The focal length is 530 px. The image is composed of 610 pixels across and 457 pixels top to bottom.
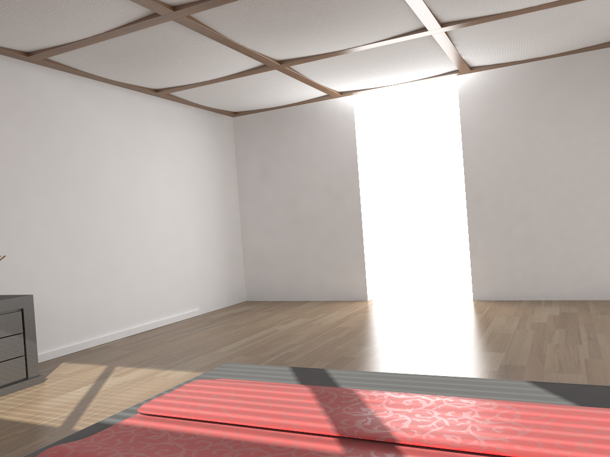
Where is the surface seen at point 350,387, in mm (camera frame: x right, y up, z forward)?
(175, -611, 2034)

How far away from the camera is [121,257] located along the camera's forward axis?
5085mm

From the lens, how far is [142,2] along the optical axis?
319 centimetres

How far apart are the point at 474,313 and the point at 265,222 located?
9.65 ft

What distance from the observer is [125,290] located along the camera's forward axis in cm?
511

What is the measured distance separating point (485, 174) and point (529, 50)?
1.40m

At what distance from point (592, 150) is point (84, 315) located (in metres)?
5.02

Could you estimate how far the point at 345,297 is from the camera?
637cm

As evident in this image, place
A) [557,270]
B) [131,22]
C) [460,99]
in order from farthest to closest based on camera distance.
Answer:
1. [460,99]
2. [557,270]
3. [131,22]

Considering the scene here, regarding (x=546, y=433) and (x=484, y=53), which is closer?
(x=546, y=433)

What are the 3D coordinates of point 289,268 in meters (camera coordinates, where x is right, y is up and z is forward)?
(-0.20, -0.51, 6.70)

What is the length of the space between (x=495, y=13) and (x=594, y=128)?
2.04 metres

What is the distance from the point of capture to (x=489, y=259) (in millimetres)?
5627

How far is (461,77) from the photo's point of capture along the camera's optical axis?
18.7 ft

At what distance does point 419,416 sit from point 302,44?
3.22m

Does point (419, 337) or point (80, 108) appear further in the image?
point (80, 108)

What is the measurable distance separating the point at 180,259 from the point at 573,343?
3944mm

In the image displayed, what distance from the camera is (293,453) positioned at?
4.64ft

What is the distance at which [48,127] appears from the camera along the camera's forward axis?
4.45 m

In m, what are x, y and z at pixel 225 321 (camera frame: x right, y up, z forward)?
(-0.83, -0.97, 5.52)

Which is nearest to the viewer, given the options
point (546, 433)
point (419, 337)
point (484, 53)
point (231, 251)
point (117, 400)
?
point (546, 433)

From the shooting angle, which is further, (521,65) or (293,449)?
(521,65)

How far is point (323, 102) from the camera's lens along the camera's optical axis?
21.0ft
